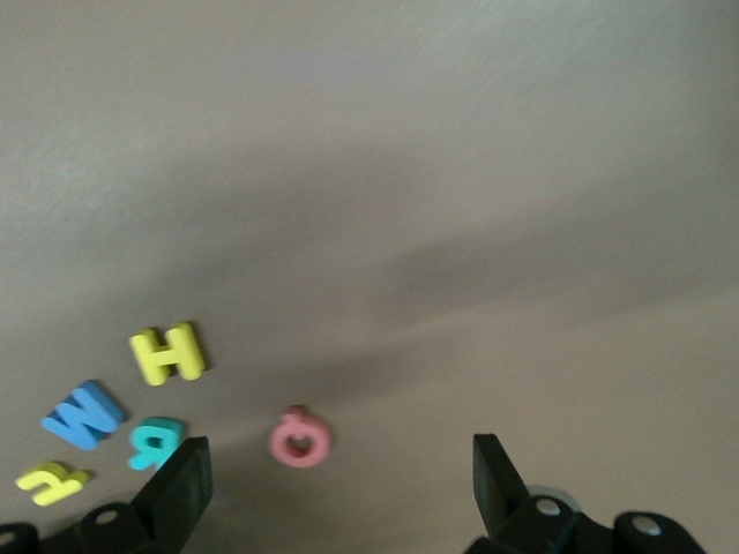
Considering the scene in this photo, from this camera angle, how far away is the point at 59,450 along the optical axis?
26.8cm

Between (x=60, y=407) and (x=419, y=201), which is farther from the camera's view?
(x=60, y=407)

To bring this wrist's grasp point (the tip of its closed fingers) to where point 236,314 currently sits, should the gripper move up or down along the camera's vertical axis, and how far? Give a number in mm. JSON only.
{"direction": "up", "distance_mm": 41}

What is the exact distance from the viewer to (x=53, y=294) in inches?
9.15

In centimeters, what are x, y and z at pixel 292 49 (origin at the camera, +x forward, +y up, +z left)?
(19.3, 10.0, 3.4)

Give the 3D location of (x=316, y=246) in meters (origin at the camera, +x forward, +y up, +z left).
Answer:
(0.223, 0.016, 0.027)

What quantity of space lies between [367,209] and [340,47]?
72 millimetres

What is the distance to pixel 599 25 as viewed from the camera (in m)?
0.19

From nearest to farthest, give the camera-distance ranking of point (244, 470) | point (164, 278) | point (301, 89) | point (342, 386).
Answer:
point (301, 89) < point (164, 278) < point (342, 386) < point (244, 470)

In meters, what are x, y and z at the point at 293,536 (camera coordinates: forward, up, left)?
(0.291, -0.169, 0.051)

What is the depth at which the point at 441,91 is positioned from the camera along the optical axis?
0.651 feet

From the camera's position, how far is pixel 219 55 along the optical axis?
19.3 centimetres

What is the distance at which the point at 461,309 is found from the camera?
9.25 inches

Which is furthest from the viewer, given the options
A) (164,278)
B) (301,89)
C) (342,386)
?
(342,386)

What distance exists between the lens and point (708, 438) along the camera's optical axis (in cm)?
26.3

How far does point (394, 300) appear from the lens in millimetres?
233

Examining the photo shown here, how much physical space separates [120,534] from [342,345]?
152 mm

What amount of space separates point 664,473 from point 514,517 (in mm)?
235

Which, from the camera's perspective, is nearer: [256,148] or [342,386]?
[256,148]

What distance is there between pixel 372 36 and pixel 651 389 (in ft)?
0.78

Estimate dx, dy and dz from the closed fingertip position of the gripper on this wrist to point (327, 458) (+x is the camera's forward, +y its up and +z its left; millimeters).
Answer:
(105, -49, 16)

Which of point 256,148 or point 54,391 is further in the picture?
point 54,391

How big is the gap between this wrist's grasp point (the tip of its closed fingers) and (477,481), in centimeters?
5.0

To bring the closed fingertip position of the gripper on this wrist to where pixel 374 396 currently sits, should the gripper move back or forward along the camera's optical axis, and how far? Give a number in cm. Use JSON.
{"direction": "forward", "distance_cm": 9.0}

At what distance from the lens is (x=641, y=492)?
0.28 metres

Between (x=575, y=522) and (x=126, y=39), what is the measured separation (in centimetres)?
23.8

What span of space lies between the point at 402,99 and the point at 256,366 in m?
0.16
